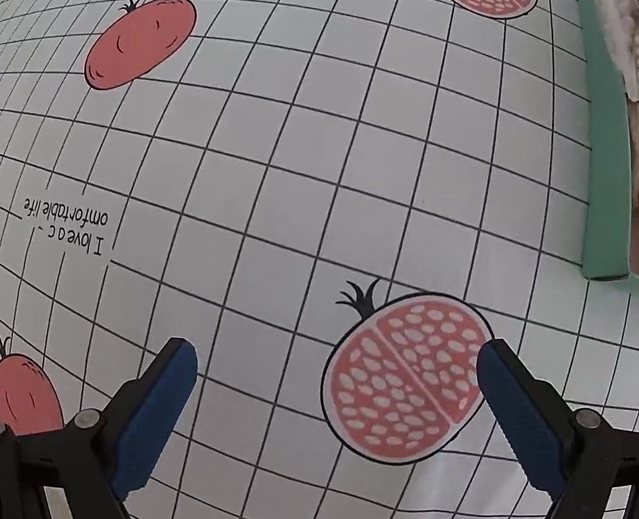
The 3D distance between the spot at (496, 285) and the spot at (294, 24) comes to 15.1 cm.
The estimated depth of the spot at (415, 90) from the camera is 14.3 cm.
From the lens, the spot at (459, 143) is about 13.8 cm away.
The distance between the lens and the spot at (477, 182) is 13.6 cm.
